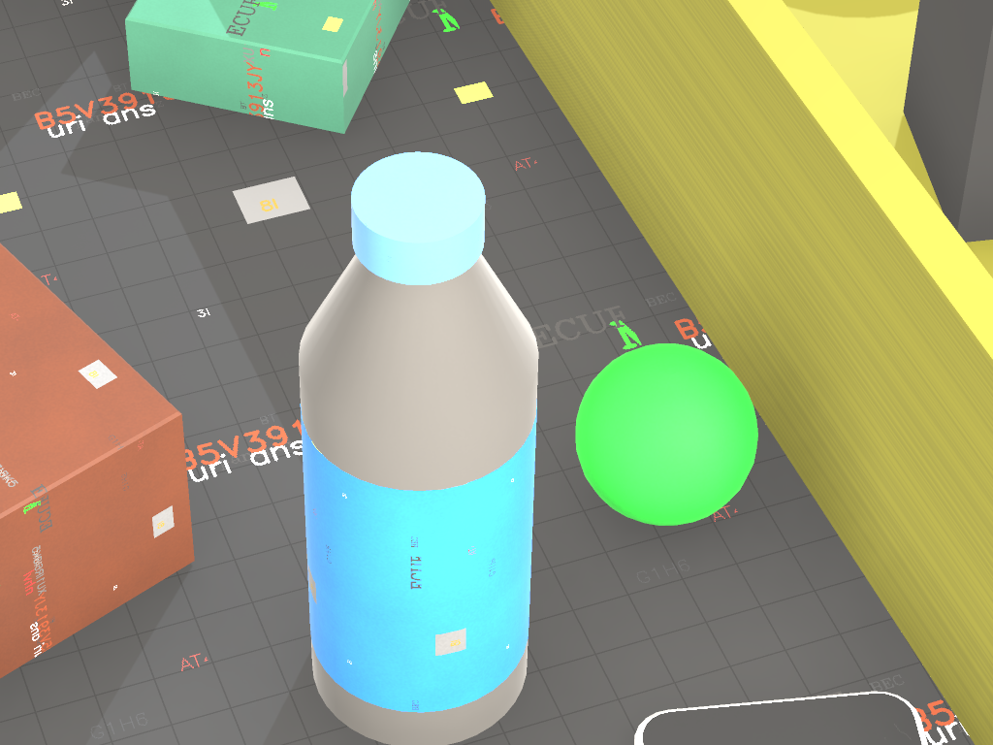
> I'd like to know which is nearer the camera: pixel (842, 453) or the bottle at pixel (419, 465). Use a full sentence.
Comparing pixel (842, 453) with the bottle at pixel (419, 465), the nearer to the camera is the bottle at pixel (419, 465).
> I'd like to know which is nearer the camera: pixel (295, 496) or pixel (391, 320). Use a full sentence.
Comparing pixel (295, 496) with pixel (391, 320), the nearer to the camera is pixel (391, 320).
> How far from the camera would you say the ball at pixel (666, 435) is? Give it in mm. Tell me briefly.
The ball at pixel (666, 435) sits 794 mm from the camera.
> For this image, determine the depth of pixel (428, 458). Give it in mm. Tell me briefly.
Along the camera's viewing axis, pixel (428, 458) is 696 mm out.
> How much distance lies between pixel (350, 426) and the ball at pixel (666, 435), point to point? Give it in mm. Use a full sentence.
As the crow flies, pixel (350, 426) to the ball at pixel (666, 435) is 126 mm.
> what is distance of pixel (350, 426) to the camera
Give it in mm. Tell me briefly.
The camera sees pixel (350, 426) at a depth of 695 mm.
